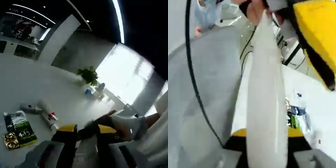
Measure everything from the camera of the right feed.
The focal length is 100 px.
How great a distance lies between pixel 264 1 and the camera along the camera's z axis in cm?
9.8

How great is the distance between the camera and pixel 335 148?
243 millimetres

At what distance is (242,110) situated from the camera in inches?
10.43

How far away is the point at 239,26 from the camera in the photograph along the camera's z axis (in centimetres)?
241.1

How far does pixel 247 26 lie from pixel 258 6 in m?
2.924

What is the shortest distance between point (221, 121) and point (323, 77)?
10.29 inches

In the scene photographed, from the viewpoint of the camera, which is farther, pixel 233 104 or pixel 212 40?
pixel 233 104

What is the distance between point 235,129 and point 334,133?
46.2cm

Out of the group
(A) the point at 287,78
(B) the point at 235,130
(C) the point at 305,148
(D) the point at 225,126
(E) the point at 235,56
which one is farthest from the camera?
(A) the point at 287,78

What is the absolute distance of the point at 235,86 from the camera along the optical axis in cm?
32.1

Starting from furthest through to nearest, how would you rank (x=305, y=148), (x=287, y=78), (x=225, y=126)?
(x=287, y=78) > (x=225, y=126) > (x=305, y=148)

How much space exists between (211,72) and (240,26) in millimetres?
2699

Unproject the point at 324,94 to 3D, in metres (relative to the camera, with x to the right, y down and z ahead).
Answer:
(0.422, 0.063, 0.464)

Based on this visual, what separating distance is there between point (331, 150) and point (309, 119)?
195mm

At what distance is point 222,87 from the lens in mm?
276

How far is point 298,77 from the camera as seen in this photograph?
1.517 feet

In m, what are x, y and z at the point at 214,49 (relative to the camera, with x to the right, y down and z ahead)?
(-0.089, -0.079, 0.208)

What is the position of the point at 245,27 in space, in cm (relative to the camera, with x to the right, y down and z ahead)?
(-25.6, -161.4, 248.0)

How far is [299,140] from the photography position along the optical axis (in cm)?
7.1

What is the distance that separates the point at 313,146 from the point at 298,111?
0.148 metres

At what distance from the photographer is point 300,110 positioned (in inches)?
12.89

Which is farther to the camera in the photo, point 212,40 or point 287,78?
point 287,78

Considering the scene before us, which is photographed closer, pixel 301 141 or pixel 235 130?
pixel 301 141
